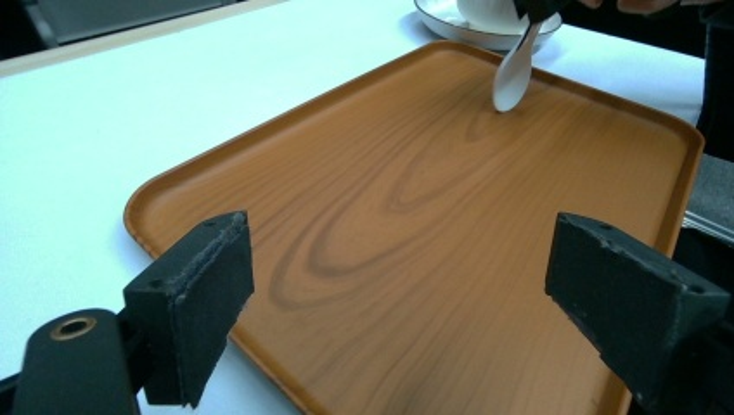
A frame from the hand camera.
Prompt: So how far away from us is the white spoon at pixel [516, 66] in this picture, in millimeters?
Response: 319 millimeters

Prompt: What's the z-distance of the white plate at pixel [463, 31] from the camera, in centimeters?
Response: 42.1 centimeters

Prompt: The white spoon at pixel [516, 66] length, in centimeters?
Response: 6.2 centimeters

